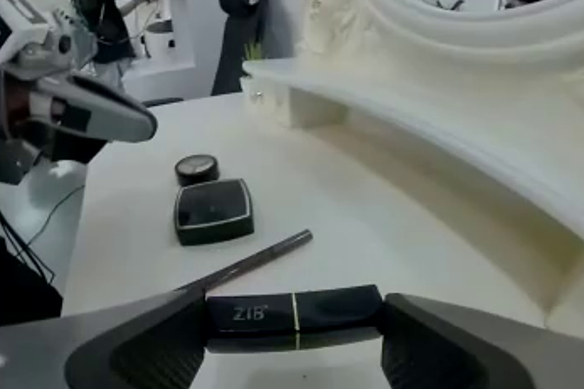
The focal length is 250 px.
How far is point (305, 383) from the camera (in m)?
0.113
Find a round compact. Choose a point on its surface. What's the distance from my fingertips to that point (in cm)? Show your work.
Where the fingertips would meet: at (282, 290), depth: about 10.7 cm
Round compact: at (197, 167), depth: about 26.9 cm
Forward = object depth - fingertip depth = 26.9 - 10.7 = 16.2 cm
Right of the fingertips: about -10.3 cm
Down from the fingertips: about -5.7 cm
Distance = sqrt(forward^2 + right^2 + down^2) = sqrt(16.2^2 + (-10.3)^2 + (-5.7)^2) = 20.0 cm
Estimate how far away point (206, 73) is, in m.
1.195
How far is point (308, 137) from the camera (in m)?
0.382
